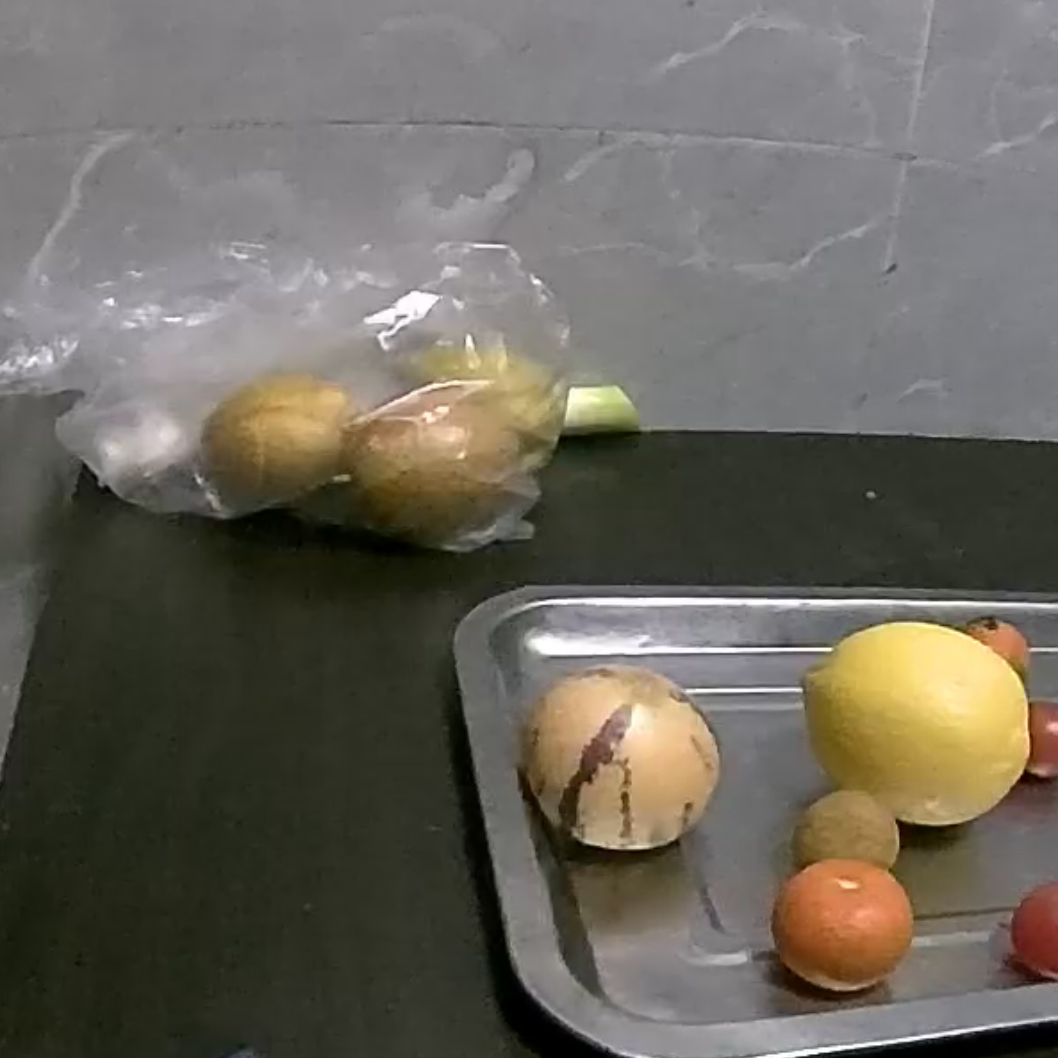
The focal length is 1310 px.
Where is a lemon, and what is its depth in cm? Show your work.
Pixel: (917, 721)
Endpoints: (805, 725), (1028, 725)
Span in pixels = 1028 - 805 = 223 px
Actual span ≈ 6.2 cm
Depth = focal length × actual span / span in pixels = 1310 × 6.2 / 223 = 36.4 cm
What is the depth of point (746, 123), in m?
0.55
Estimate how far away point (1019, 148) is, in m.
0.59
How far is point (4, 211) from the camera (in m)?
0.47
